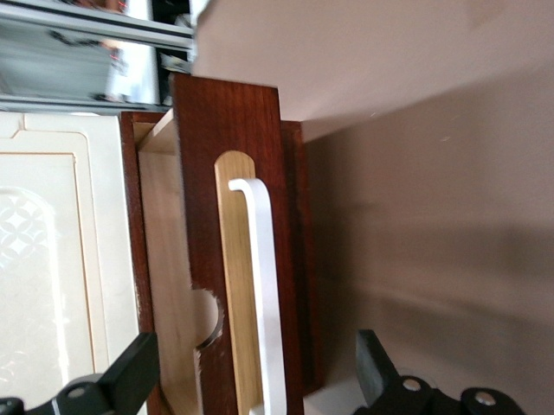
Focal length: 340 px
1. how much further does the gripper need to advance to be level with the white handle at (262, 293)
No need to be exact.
approx. 0.04 m
